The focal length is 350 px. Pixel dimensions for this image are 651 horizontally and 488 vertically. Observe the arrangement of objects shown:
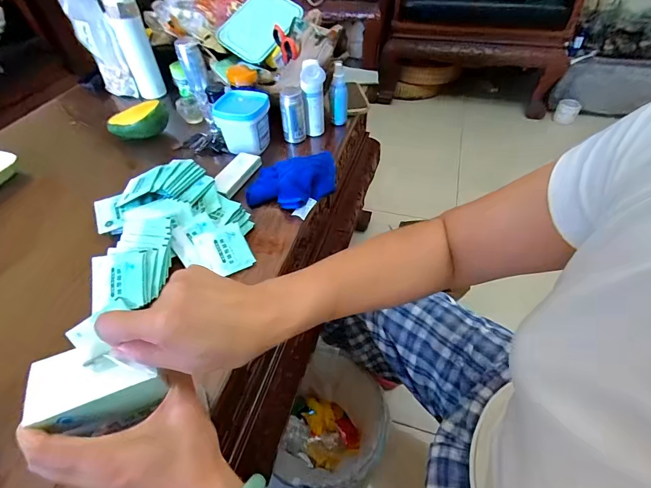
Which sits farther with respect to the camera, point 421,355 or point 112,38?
point 112,38

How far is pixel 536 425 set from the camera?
24.7 cm

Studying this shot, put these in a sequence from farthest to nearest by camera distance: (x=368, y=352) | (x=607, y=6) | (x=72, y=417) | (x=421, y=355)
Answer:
(x=607, y=6) > (x=368, y=352) > (x=421, y=355) > (x=72, y=417)

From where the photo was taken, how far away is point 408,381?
0.60m

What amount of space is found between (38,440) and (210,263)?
0.30 metres

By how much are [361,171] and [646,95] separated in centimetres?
204.6

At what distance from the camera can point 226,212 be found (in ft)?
1.90

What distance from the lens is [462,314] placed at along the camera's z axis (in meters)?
0.57

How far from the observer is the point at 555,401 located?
9.02 inches

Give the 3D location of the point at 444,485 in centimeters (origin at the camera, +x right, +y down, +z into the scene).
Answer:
(13.9, 28.4, 41.0)

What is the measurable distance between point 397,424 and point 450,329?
19.46 inches

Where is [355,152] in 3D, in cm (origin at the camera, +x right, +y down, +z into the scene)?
(8.7, -26.1, 98.9)

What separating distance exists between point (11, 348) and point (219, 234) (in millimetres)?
663

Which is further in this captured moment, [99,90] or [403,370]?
[99,90]

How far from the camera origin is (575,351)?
0.725 feet

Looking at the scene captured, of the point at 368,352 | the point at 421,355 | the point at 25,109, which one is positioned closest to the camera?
the point at 421,355

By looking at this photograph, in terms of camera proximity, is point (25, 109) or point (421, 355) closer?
point (421, 355)

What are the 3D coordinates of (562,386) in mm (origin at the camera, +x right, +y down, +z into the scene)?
(154, 92, 226)

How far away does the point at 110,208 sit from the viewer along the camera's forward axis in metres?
0.59

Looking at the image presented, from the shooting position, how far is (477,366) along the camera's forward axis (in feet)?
1.75

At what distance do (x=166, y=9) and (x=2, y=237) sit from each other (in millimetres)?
637

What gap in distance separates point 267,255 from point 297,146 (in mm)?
314

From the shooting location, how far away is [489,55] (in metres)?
1.91
